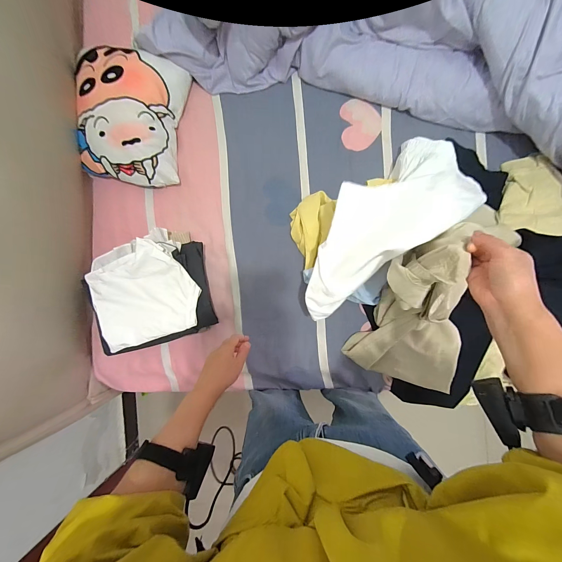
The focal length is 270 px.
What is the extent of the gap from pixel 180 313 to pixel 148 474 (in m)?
0.41

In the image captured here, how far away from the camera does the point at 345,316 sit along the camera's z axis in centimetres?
78.2

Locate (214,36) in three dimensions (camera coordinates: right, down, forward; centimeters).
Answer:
(-17.9, -65.9, 73.9)

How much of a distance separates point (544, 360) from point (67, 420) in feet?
3.40

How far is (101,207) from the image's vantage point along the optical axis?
0.89m

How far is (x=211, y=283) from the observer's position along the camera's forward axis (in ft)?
2.73

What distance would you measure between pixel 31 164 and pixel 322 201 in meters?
0.79

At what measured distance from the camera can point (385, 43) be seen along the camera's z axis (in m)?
0.69

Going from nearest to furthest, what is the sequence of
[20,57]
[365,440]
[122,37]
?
[365,440] → [20,57] → [122,37]

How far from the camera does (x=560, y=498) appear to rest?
17.6cm

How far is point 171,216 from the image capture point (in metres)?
0.84

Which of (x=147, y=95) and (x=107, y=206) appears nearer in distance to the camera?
(x=147, y=95)

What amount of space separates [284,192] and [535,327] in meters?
0.66

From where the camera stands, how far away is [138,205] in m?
0.89

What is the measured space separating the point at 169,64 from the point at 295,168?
455mm

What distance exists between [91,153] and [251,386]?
0.85 m

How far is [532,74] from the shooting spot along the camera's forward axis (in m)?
0.57

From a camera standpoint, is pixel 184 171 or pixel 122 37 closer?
pixel 184 171

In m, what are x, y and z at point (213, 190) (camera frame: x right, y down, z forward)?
(-0.204, -0.275, 0.835)

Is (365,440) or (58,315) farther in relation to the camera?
(58,315)

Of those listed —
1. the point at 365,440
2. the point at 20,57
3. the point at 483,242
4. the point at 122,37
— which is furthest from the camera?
the point at 122,37

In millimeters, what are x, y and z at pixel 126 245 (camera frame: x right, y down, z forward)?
(-432, -100, 769)

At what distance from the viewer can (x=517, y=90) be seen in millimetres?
600
